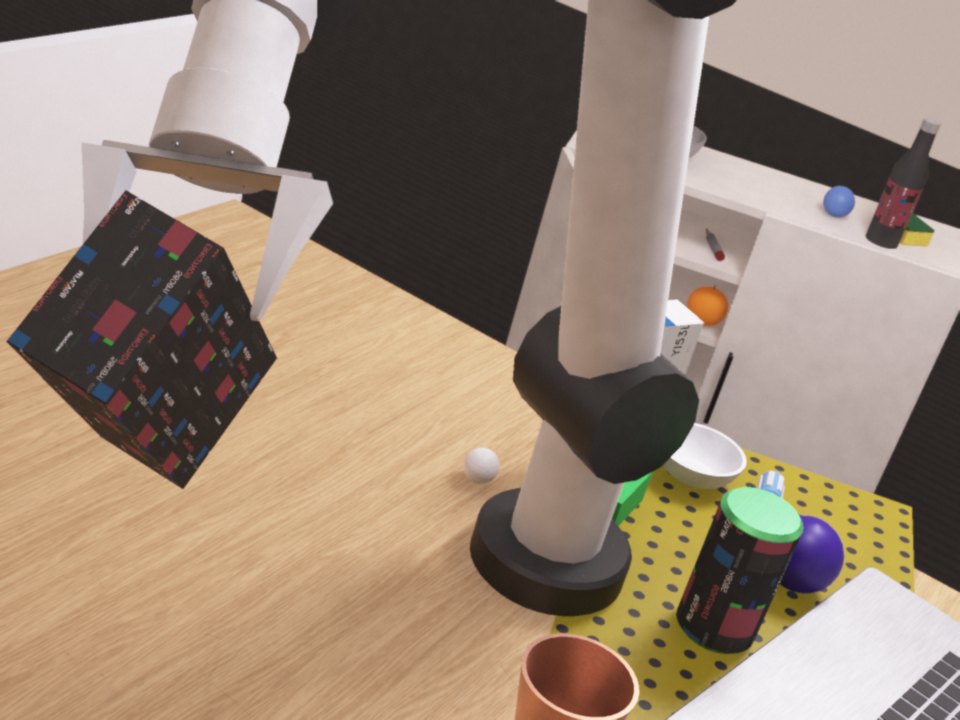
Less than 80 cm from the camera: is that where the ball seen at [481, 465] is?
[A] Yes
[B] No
[B]
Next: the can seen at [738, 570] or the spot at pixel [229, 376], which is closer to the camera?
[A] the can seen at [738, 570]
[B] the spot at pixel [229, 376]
[B]
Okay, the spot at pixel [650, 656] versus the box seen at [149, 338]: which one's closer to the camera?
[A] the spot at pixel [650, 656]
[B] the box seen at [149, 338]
[B]
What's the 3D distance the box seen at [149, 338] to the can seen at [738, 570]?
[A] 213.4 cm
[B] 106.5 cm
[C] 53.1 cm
[C]
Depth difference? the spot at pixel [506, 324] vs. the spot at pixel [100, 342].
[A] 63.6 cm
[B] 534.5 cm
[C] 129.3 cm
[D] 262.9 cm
[D]
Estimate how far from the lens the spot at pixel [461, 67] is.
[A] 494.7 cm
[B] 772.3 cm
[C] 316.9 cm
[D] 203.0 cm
[A]
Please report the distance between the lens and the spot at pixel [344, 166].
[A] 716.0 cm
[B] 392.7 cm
[B]
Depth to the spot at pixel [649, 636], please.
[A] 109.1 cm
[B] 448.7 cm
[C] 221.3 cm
[A]
